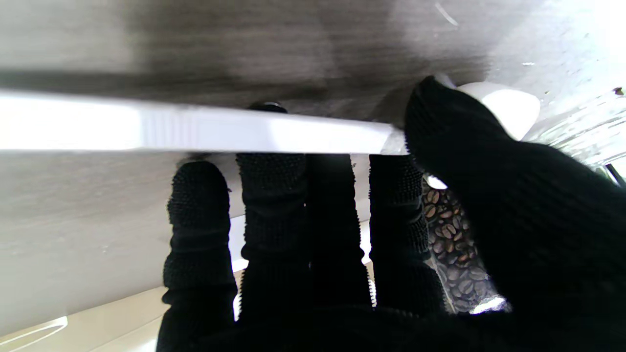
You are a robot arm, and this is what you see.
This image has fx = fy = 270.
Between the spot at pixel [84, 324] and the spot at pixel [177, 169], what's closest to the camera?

spot at pixel [177, 169]

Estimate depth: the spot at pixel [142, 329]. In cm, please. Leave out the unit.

41.8

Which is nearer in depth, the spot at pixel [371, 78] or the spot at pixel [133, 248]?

spot at pixel [371, 78]

